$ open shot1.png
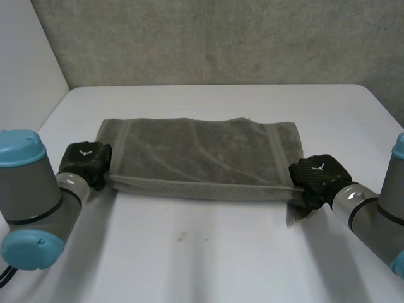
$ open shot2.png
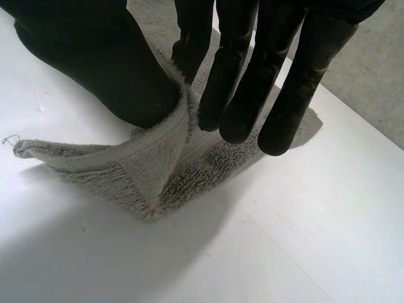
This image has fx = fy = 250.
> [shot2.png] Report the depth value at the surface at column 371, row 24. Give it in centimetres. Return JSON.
{"result_cm": 53.0}
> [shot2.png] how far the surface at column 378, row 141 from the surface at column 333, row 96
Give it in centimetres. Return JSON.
{"result_cm": 14.9}
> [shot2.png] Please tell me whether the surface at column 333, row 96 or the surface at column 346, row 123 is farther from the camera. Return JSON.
{"result": "surface at column 333, row 96"}
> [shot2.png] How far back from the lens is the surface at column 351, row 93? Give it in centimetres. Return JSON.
{"result_cm": 59.3}
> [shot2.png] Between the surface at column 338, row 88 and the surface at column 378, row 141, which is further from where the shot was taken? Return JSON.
{"result": "surface at column 338, row 88"}
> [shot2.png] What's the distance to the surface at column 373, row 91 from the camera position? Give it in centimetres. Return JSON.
{"result_cm": 56.6}
